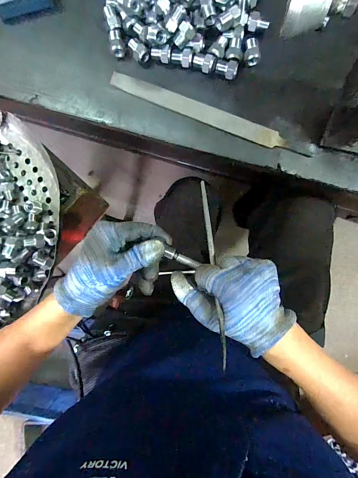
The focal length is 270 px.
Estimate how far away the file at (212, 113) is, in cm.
38.2
